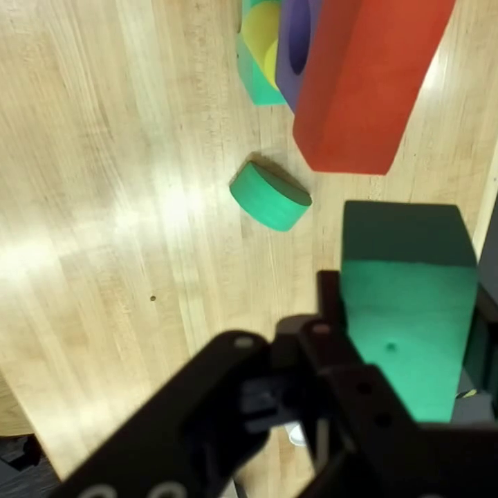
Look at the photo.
[request] In a photo editor, should I drag the green straight-faced block at x=405, y=325 right or left to bring it horizontally closer to the green half-round block at x=271, y=199?
[reply] left
[request] After a quarter turn to the left, which edge would the green straight-faced block at x=405, y=325 be closer to, the bottom or top?
[reply] top
[request] Counting pixel columns from the left edge, does the red rectangular block at x=371, y=84 sit in a lower-numbered column than the green half-round block at x=271, y=199?
[reply] no
[request] With a dark bar growing down from the image's top, would the green straight-faced block at x=405, y=325 stay uncovered longer than the green half-round block at x=271, y=199?
[reply] yes
[request] Using a camera frame where z increases straight out from the lens, is the z value of the green half-round block at x=271, y=199 smaller than that of the green straight-faced block at x=405, y=325?
[reply] no
[request] Once the picture is rotated 180 degrees, which would have the smaller top-origin y pixel value, the green straight-faced block at x=405, y=325 or the red rectangular block at x=371, y=84?
[reply] the green straight-faced block
